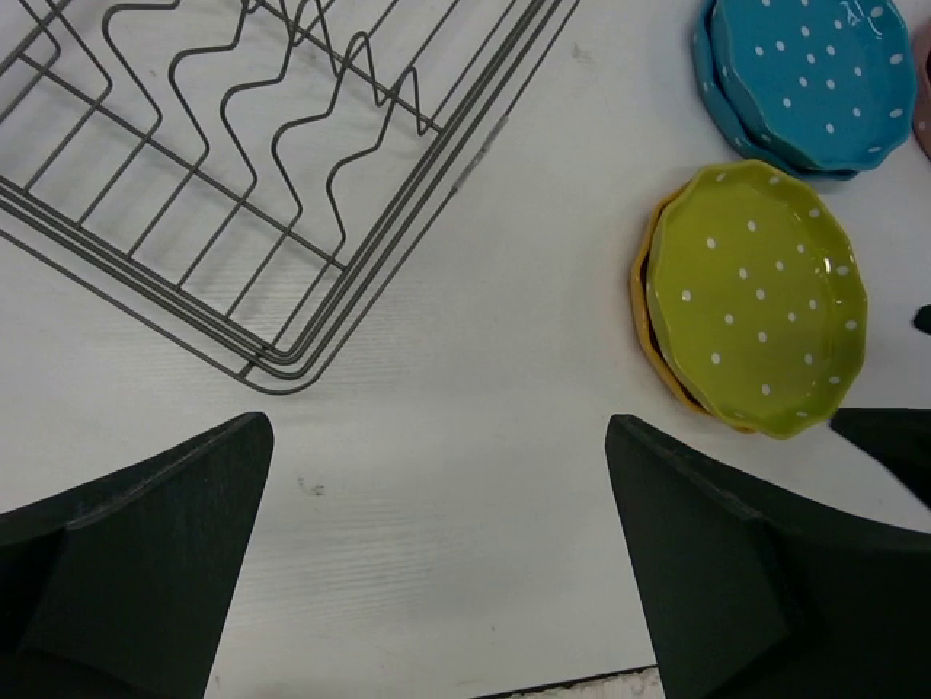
(1) Which way should the plate at 758,297 slide to reach the farther side edge of the photo, left or right?
A) right
B) left
Solution: B
(2) Suppose a toy car drives from the rack at 230,175 straight to the photo's left side. Does it have to cross the middle of the photo?
A) yes
B) no
Solution: B
